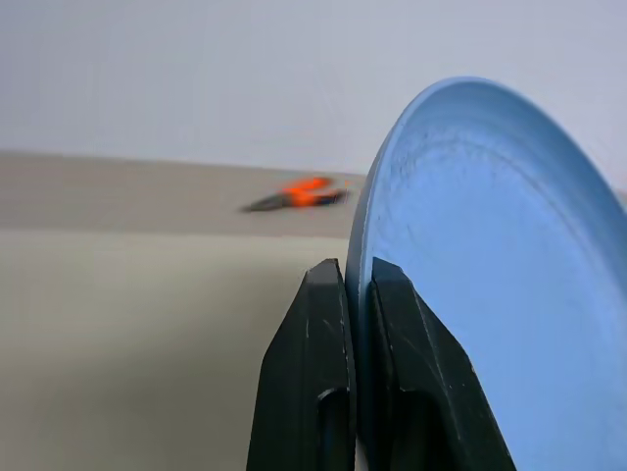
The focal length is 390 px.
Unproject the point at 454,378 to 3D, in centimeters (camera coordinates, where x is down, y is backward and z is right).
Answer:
(2.3, -6.2, 2.3)

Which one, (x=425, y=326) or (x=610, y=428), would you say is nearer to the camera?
(x=425, y=326)

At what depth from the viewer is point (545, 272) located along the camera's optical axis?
0.182 metres

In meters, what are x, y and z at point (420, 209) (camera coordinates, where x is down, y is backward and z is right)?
(-0.010, -0.139, 0.038)

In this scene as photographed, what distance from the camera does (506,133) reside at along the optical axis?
0.180m

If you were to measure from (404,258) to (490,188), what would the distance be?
74 millimetres

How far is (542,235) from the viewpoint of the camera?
189mm

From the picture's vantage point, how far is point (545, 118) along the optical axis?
188mm

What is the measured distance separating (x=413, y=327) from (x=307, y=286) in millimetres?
23

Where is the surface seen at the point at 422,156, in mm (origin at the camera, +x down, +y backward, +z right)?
(-30, -146, 41)

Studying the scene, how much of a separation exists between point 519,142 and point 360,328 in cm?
15.7

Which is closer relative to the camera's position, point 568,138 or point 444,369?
point 444,369

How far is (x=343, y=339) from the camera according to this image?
6.6 cm

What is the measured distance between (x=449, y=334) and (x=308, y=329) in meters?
0.025

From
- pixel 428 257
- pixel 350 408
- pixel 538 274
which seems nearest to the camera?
pixel 350 408

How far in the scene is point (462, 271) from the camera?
0.470ft

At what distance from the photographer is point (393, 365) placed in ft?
0.206

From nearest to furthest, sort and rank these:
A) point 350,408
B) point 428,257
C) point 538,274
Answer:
1. point 350,408
2. point 428,257
3. point 538,274

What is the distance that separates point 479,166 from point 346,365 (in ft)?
0.452

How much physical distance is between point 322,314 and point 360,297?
11 mm

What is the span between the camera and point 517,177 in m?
0.187

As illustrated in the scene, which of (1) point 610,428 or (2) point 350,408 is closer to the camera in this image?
(2) point 350,408

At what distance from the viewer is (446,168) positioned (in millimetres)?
155
